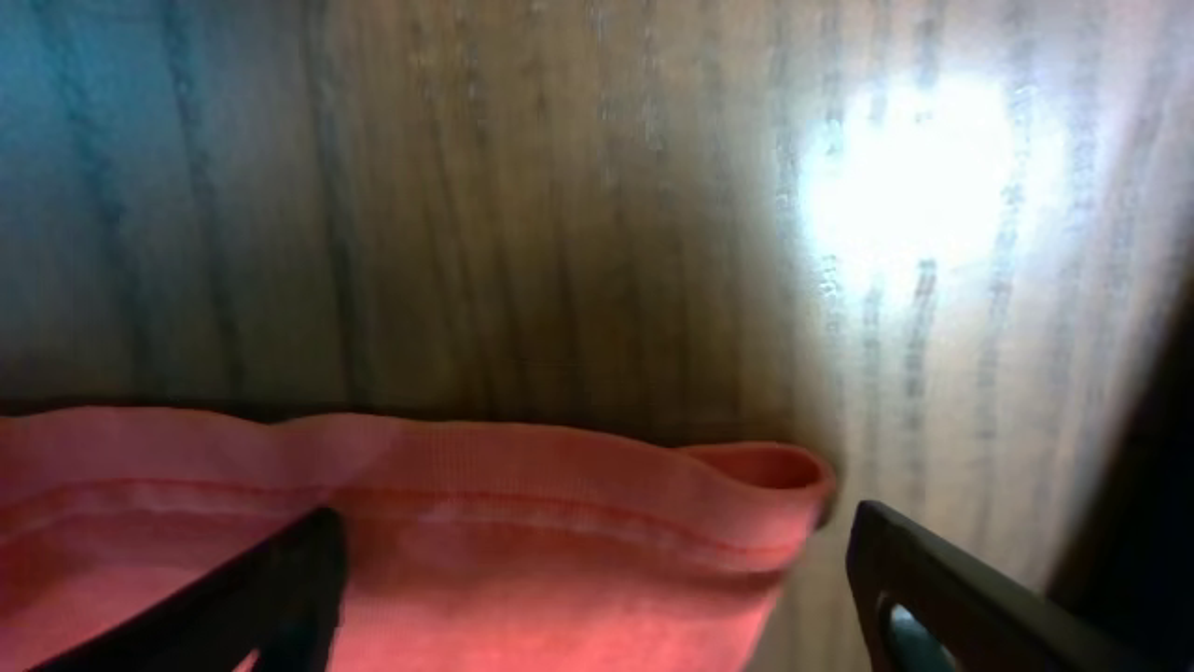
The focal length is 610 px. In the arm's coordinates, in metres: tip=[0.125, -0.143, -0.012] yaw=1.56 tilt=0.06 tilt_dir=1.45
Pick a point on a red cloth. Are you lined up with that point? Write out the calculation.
Red cloth: at (566, 549)
Spot straight below the gripper: (590, 555)
Gap right in the image ≈ -0.004 m
Gap up in the image ≈ 0.005 m
Image right, in the arm's axes = (cos(yaw), sin(yaw)) = (cos(1.56), sin(1.56)) = (0.011, 1.000)
Image up, in the arm's axes = (-sin(yaw), cos(yaw)) = (-1.000, 0.011)
Move = gap right × image right + gap up × image up = -0.004 × (0.011, 1.000) + 0.005 × (-1.000, 0.011) = (-0.005, -0.004) m
New position = tip + move = (0.125, -0.143) + (-0.005, -0.004) = (0.120, -0.147) m
Distance to move = √((-0.005)² + (-0.004)²) = 0.006 m
Lined up (within 0.02 m)? 0.006 < 0.02, so yes
